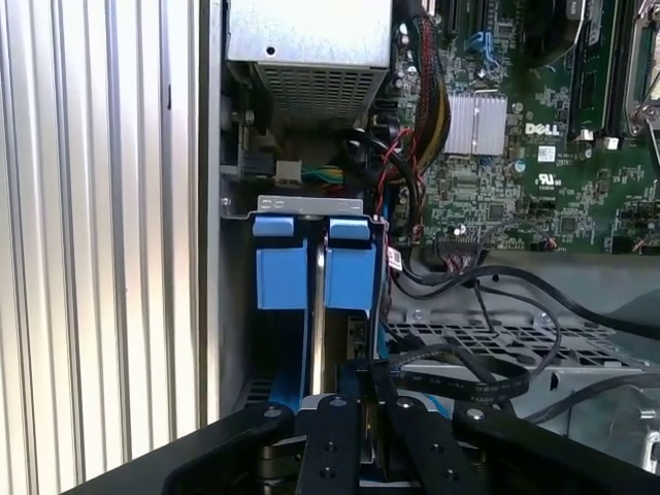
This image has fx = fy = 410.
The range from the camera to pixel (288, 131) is 29 centimetres.
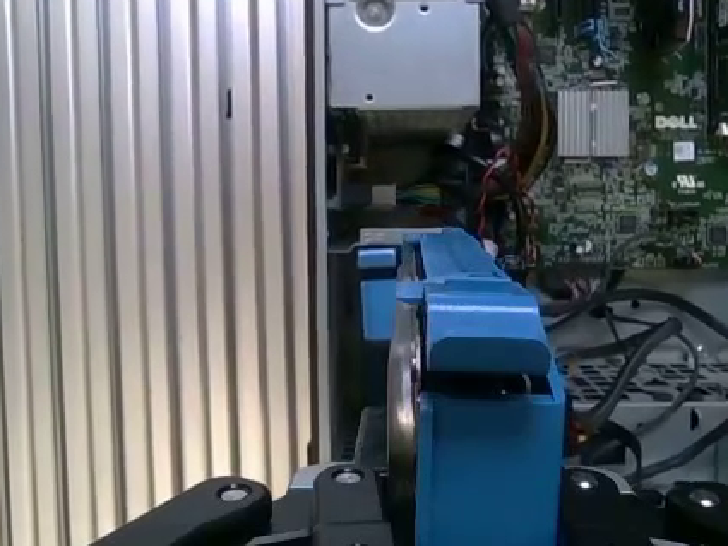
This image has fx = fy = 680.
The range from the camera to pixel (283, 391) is 46 centimetres.
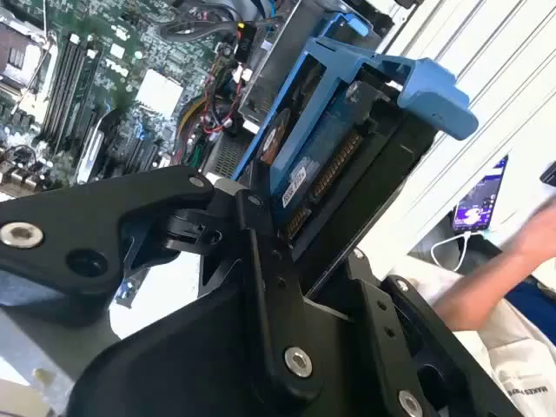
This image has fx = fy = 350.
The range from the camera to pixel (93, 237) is 7 centimetres.
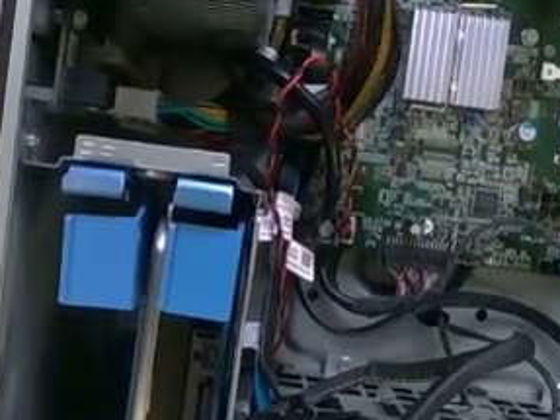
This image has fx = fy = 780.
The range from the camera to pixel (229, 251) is 22 centimetres.
